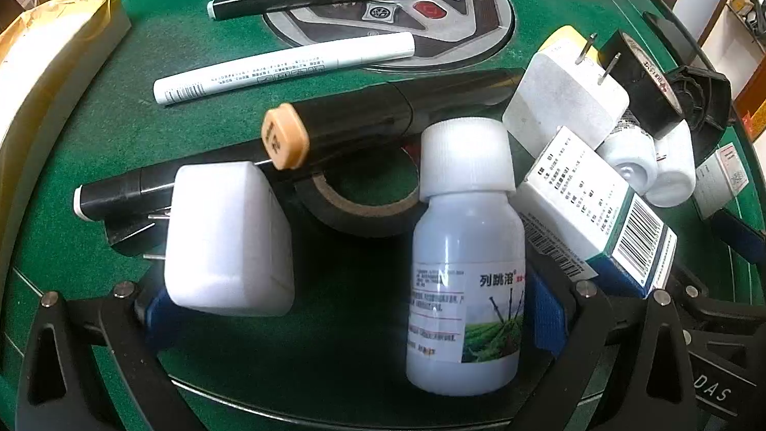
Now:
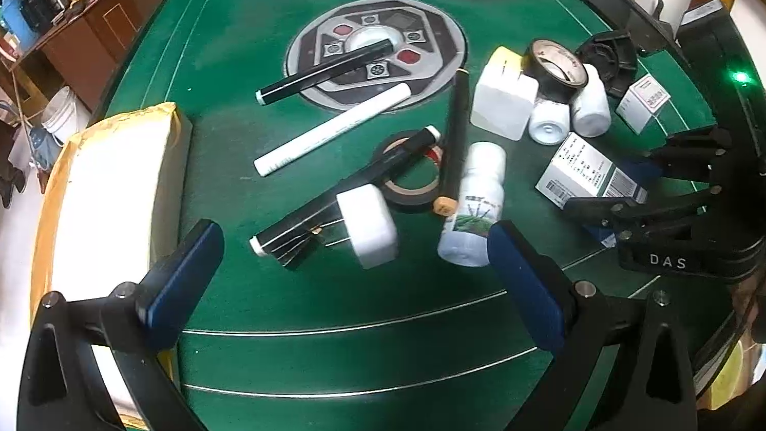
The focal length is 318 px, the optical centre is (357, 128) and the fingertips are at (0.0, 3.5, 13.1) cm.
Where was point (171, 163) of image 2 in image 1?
[74, 59]
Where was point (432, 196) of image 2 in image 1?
[388, 226]
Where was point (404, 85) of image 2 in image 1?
[409, 38]
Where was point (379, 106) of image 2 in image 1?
[360, 54]
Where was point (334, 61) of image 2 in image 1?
out of view
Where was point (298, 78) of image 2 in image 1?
out of view
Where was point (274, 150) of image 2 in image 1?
[183, 73]
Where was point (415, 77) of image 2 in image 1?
[430, 35]
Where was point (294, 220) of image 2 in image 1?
[132, 183]
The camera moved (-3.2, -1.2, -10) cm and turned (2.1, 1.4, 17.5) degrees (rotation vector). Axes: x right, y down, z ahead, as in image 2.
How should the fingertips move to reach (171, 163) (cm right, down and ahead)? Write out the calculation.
In image 1: (74, 59)
Lens distortion: too large to triangulate
Estimated depth ≈ 23.8 cm
Right of the camera ≈ -15.9 cm
Down from the camera ≈ 3.0 cm
From the fingertips = (right, down, depth) - fingertips = (-15.9, 3.0, 23.8) - (0.0, 3.5, 13.1) = (-15.9, -0.5, 10.7) cm
Between the fingers? no
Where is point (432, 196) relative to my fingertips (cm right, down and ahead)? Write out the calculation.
In image 1: (388, 226)
Lens distortion: small
Without the rotation = (388, 226) rotated by (-2.1, -1.4, -17.5) degrees = (411, 226)
Disparity in y = 226 - 196 = 30 px
Pixels from centre = 226 - 128 = 98 px
Depth = (focal length × move down - pixels from centre × move ahead) / disparity = (318 × (-1.2) - 98 × (-10)) / 30 = (-381.6 - (-980)) / 30 = 598.4 / 30 = 19.9 cm
Right of the camera ≈ 4.9 cm
Down from the camera ≈ 4.4 cm
From the fingertips = (right, down, depth) - fingertips = (4.9, 4.4, 19.9) - (0.0, 3.5, 13.1) = (4.9, 0.9, 6.8) cm
Between the fingers? no
